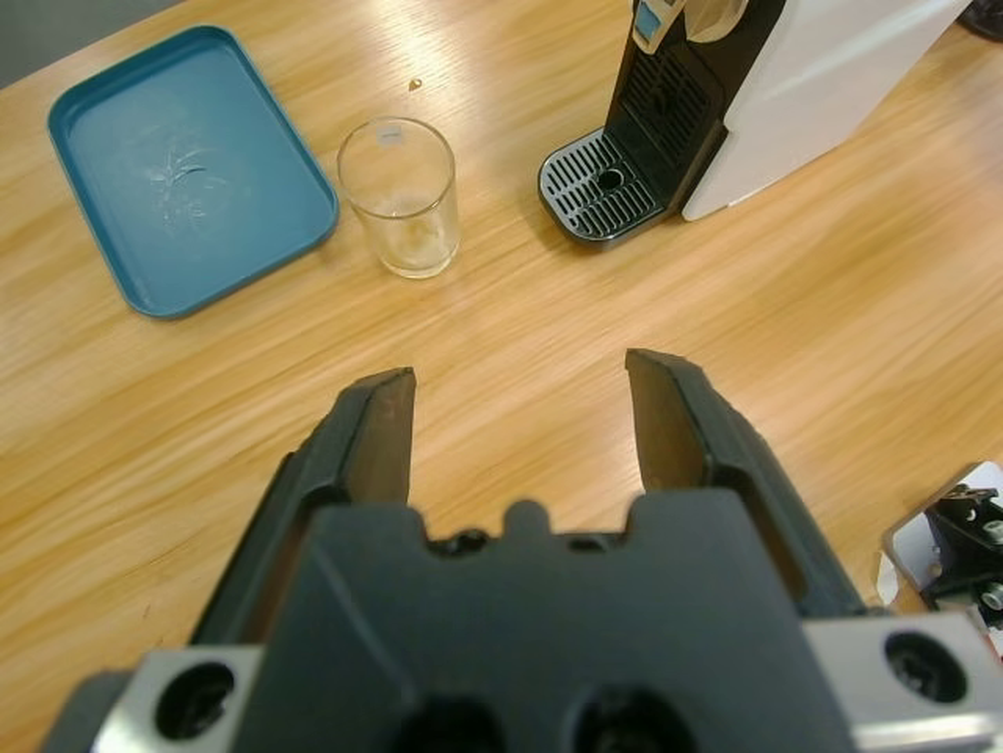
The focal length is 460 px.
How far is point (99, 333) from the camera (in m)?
0.34
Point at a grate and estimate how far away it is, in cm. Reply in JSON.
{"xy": [604, 184], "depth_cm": 36.0}
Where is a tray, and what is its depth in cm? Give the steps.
Pixel: (182, 165)
Edge pixels: (88, 223), (286, 118)
Apparent size = √((286 − 88)² + (223 − 118)²) = 224 px
True size ≈ 17.3 cm
Distance from the camera = focal length × true size ÷ apparent size = 460 × 17.3 ÷ 224 = 35.5 cm
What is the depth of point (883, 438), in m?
0.34
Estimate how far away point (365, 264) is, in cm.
35.8
